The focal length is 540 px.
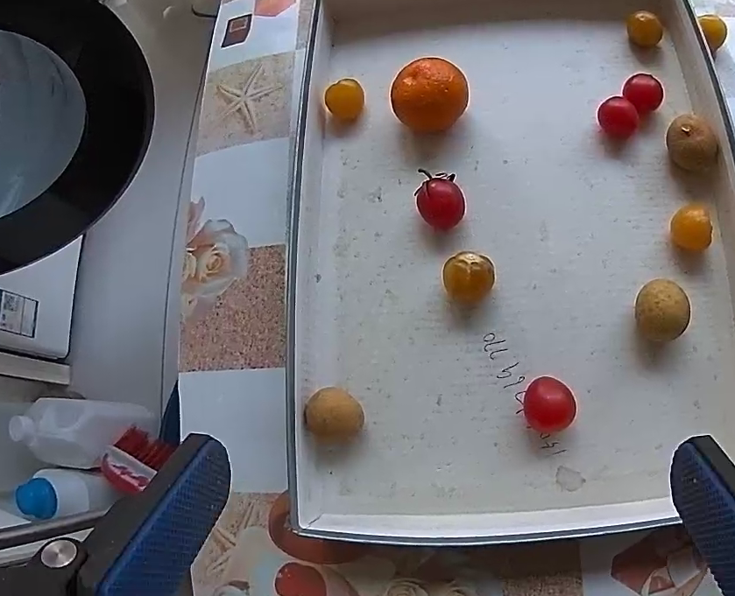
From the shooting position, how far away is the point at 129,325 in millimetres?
921

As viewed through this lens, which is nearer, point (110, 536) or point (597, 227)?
point (110, 536)

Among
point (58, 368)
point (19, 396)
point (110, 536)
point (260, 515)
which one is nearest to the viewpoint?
point (110, 536)

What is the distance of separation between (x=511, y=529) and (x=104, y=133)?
0.63 meters

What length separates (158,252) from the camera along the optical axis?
94.2 centimetres

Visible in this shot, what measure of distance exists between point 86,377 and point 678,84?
1023 millimetres

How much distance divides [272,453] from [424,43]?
235 mm

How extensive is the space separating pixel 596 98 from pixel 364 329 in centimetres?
16.9

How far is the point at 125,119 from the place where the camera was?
58.9cm

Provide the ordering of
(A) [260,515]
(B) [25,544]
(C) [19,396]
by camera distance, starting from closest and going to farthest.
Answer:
(A) [260,515], (B) [25,544], (C) [19,396]

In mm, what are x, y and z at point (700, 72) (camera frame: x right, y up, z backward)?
(167, 117, -221)

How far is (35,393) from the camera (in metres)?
0.87

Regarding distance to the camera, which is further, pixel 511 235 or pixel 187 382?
pixel 187 382

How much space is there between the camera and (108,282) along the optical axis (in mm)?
953

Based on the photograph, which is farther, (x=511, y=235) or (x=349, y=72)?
(x=349, y=72)

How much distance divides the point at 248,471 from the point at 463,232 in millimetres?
158

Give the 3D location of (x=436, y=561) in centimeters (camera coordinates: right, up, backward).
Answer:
(2.8, -11.9, -22.3)

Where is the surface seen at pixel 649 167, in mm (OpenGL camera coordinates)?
(139, 65, -237)

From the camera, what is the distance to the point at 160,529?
82 mm

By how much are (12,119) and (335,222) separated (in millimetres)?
754

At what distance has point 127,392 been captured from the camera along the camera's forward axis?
898 millimetres

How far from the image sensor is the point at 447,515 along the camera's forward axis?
8.92 inches

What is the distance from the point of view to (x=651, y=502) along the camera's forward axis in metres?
0.20
